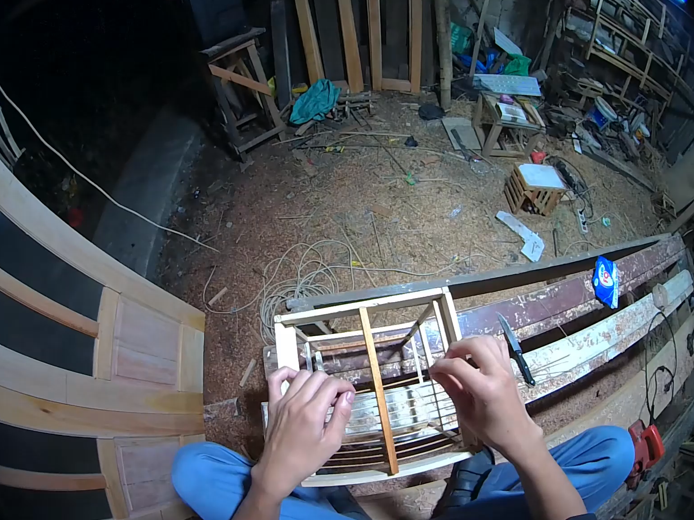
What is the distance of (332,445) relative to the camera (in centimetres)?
23.5

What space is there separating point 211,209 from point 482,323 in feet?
5.728

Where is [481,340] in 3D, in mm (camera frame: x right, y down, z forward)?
(139, 83, 253)

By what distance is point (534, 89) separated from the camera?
169.3 centimetres

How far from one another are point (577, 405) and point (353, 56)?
8.843ft

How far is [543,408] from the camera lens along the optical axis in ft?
2.593

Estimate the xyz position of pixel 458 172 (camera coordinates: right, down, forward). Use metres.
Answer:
(0.722, -0.570, 1.627)

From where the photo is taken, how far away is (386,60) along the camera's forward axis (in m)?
1.894

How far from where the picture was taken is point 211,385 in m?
1.134

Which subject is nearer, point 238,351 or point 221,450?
point 221,450

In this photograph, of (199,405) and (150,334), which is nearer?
(150,334)

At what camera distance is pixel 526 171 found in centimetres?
122.5

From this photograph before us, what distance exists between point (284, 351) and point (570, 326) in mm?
1435

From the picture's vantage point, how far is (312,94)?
1.812m

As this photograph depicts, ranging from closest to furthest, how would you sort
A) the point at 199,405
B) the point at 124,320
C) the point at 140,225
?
the point at 124,320
the point at 199,405
the point at 140,225

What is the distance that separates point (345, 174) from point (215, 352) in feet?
4.143

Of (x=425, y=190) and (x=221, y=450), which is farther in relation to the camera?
(x=425, y=190)

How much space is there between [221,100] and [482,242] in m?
1.894

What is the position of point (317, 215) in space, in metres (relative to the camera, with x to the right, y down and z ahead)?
(-0.166, -0.249, 1.532)

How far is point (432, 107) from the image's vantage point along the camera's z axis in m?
1.862

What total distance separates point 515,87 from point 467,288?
84.97 inches

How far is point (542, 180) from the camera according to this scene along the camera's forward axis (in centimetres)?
116.7

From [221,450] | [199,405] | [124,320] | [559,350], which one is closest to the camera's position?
[221,450]
